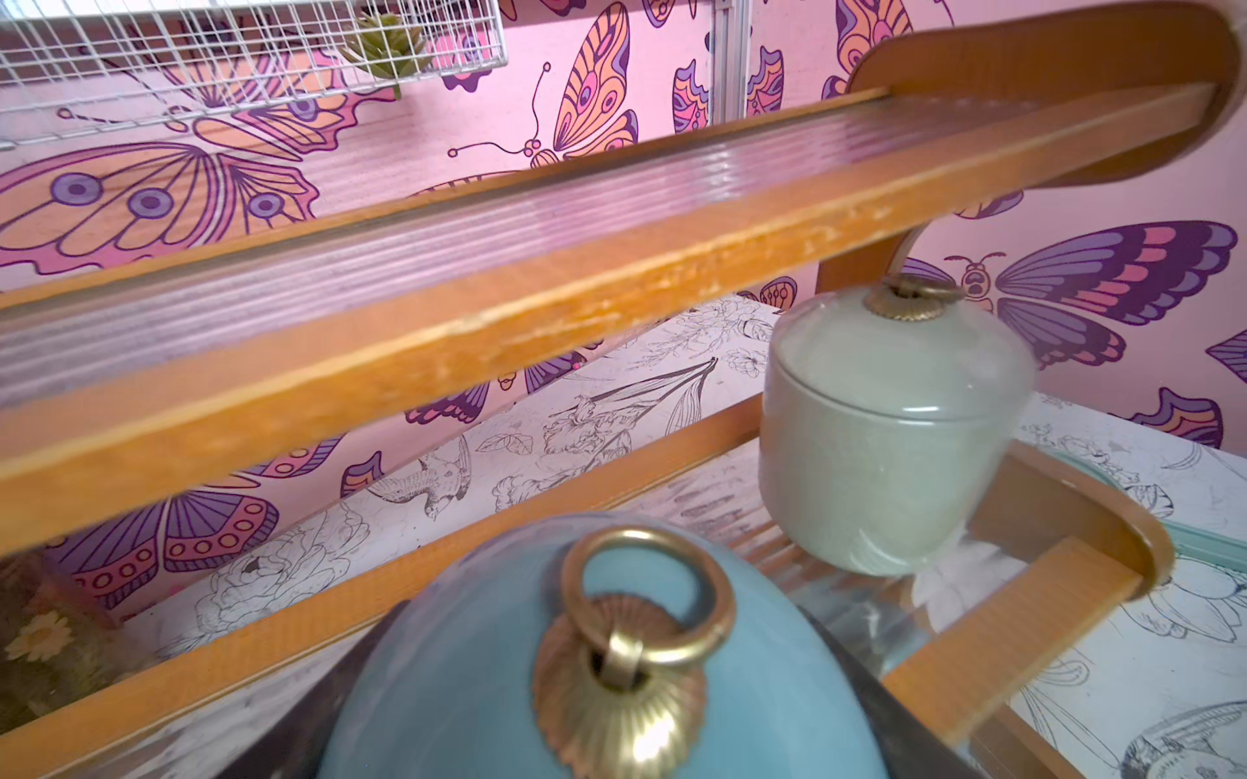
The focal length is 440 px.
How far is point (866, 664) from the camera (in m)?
0.142
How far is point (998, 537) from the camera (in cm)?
17.5
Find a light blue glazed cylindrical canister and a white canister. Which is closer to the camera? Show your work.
Light blue glazed cylindrical canister: pixel (426, 680), depth ~ 6.3 cm
White canister: pixel (898, 371), depth ~ 12.9 cm
Comparison: 6.3 < 12.9
Closer: light blue glazed cylindrical canister
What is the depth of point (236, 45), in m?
0.318
